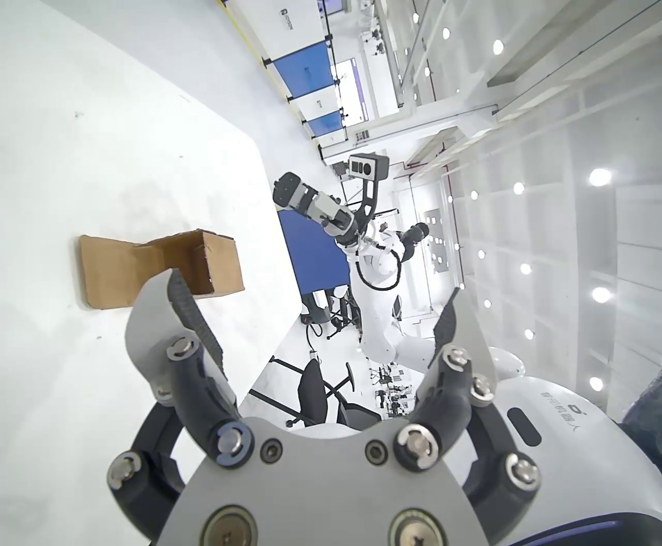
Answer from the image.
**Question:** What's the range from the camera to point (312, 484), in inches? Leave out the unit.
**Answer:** 2.0

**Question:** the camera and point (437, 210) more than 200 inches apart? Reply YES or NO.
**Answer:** YES

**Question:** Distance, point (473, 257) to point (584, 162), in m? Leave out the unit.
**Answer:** 3.307

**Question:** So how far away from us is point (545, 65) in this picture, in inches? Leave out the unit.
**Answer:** 124.4

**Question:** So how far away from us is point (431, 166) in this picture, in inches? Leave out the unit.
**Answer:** 258.0

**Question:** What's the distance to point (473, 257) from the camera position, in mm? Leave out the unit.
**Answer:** 6354

